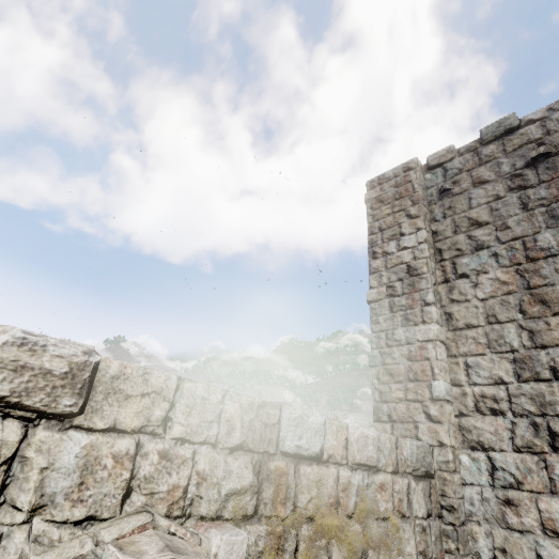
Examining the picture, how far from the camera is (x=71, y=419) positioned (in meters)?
2.01

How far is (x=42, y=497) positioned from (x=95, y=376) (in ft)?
2.18

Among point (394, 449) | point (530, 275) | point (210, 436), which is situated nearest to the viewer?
point (210, 436)

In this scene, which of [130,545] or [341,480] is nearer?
[130,545]

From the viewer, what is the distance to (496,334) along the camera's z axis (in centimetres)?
569

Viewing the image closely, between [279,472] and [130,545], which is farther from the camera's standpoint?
[279,472]

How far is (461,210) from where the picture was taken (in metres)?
6.97

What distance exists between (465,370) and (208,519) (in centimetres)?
494

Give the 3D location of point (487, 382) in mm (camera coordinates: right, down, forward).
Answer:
(3300, 1632, 5526)

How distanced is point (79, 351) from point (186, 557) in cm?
132

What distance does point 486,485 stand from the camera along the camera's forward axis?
5.05 metres

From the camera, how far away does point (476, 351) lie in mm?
5810

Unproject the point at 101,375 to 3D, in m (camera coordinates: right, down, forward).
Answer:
(-1.16, 0.63, 2.19)

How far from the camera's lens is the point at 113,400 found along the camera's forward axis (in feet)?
7.24

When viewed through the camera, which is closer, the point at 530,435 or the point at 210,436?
the point at 210,436

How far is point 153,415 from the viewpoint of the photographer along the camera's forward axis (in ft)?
7.77

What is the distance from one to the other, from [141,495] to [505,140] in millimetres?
8240

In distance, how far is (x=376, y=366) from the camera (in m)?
6.59

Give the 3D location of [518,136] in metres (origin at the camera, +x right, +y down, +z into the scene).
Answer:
(4.61, -2.76, 6.73)

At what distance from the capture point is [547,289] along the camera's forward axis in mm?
5427

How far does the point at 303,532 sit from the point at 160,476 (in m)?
1.58

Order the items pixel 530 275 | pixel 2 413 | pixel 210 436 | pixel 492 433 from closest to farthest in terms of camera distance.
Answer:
pixel 2 413, pixel 210 436, pixel 492 433, pixel 530 275

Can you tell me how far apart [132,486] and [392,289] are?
5.91 meters
